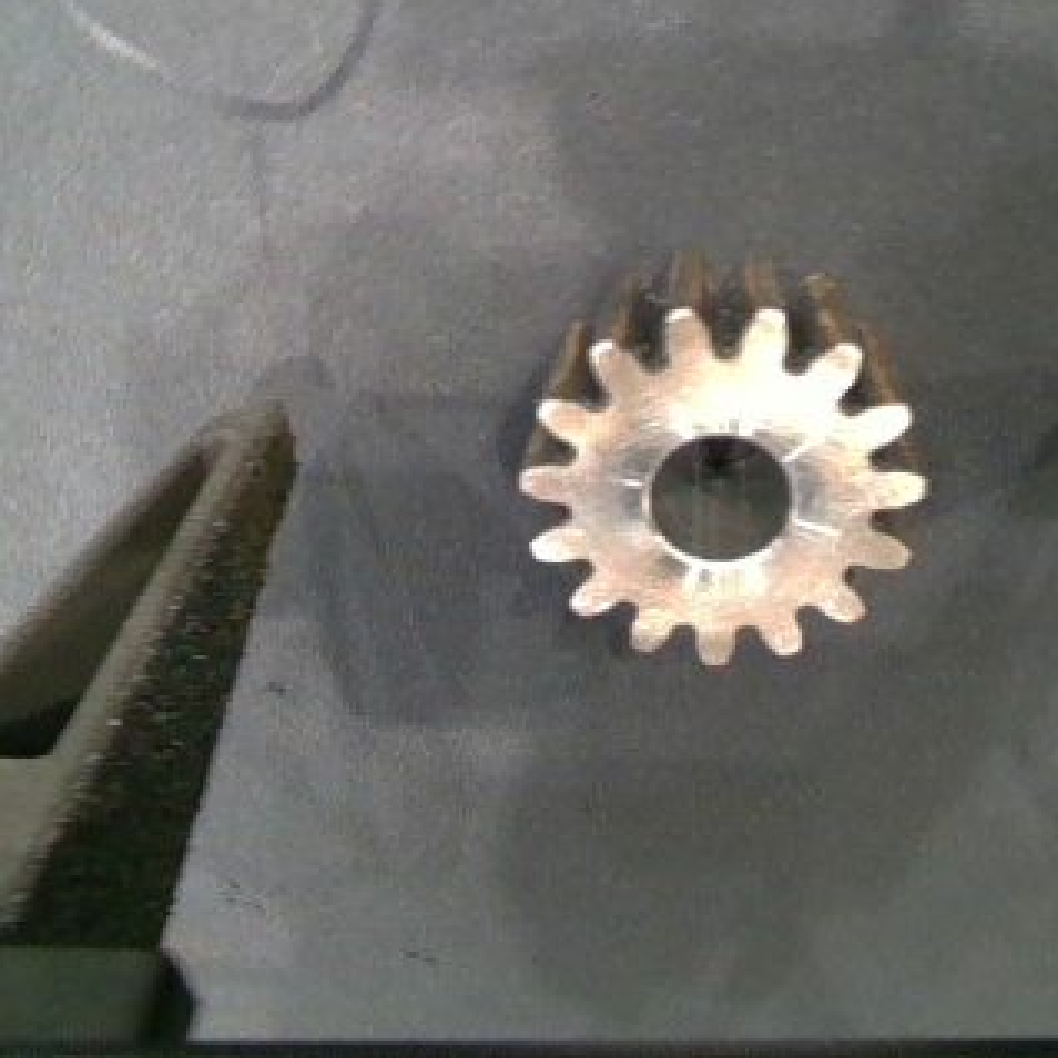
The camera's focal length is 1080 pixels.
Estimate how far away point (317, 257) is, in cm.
13.0
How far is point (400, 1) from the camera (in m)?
0.116
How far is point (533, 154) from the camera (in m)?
0.122
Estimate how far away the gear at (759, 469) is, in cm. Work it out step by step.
Actual size ≈ 3.9 cm
Edge pixels: (536, 414), (904, 506)
Apparent size = √((904 − 536)² + (506 − 414)²) = 379 px
Depth = focal length × actual size ÷ apparent size = 1080 × 3.9 ÷ 379 = 11.1 cm
